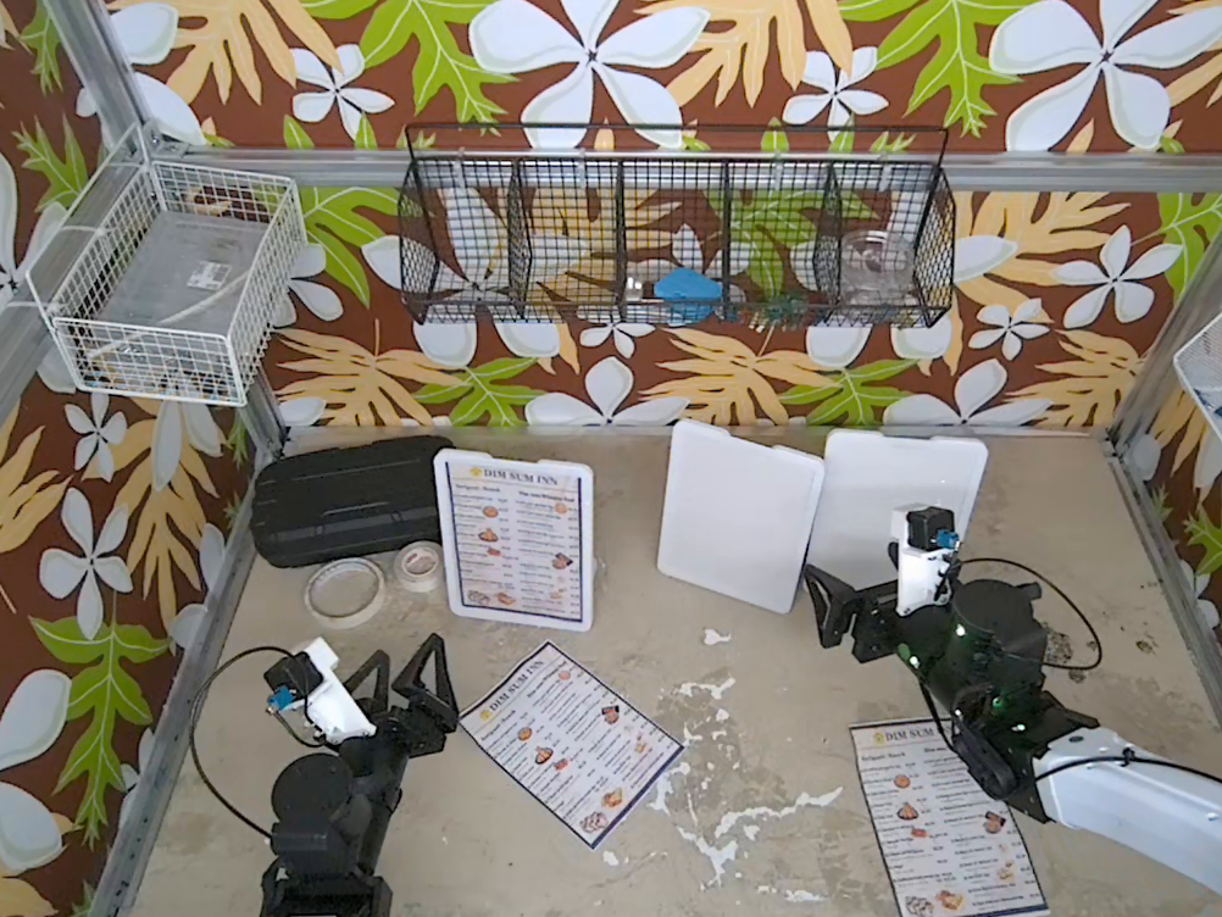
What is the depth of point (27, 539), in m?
0.780
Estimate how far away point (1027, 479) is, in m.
1.193
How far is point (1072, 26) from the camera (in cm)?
84.9
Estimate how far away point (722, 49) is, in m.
0.867
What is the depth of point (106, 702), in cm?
90.6
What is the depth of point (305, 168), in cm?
93.5
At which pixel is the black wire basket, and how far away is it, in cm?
(559, 222), 101.1 cm
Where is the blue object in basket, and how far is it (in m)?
(688, 294), 0.958 m
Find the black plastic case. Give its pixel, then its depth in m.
(314, 505), 1.068 m
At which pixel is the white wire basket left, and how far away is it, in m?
(167, 279), 0.863 m
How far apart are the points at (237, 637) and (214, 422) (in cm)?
29.1
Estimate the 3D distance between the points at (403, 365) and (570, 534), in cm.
40.4
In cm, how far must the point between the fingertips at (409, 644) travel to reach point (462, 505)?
18.3
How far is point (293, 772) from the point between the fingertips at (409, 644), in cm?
19.5
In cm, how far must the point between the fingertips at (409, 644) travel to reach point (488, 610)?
20.4
